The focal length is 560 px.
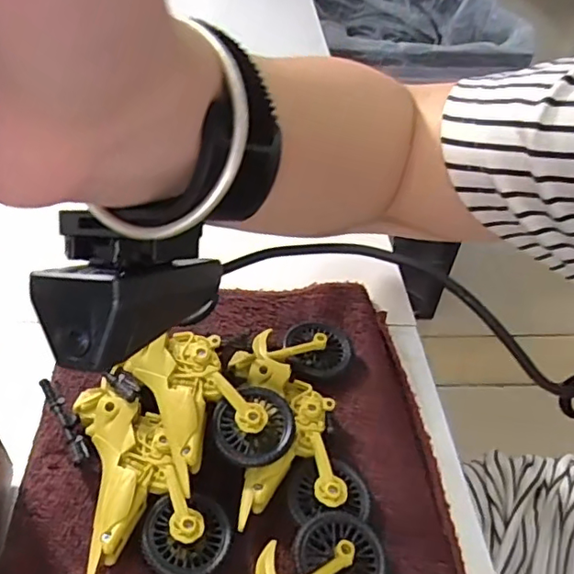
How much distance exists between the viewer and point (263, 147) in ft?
0.541

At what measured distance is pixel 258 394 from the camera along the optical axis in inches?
10.55

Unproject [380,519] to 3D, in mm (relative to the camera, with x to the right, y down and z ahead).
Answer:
(42, 105, 258)

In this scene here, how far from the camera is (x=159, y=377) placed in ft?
0.859

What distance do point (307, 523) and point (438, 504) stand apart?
68 mm

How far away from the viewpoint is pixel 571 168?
0.246m

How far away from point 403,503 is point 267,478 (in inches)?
2.59

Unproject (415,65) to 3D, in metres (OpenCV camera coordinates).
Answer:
(0.221, -0.384, 1.014)

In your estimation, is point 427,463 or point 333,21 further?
point 333,21

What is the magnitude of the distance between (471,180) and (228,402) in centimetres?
15.3

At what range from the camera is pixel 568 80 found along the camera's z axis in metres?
0.245

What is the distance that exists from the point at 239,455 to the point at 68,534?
0.081 metres

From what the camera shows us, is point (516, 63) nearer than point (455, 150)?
No

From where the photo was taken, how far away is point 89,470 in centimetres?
25.8

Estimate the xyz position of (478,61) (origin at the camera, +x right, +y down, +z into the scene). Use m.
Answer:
(0.331, -0.390, 1.023)

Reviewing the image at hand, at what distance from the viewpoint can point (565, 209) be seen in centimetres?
26.0

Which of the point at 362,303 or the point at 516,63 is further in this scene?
the point at 516,63

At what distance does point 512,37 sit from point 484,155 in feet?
2.966

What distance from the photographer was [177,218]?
6.02 inches

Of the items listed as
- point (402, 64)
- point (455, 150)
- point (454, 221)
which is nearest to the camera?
point (455, 150)

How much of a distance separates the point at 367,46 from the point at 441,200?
0.773m

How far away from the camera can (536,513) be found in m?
0.422

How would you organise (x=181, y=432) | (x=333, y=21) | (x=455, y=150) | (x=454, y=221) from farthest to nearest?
1. (x=333, y=21)
2. (x=454, y=221)
3. (x=455, y=150)
4. (x=181, y=432)
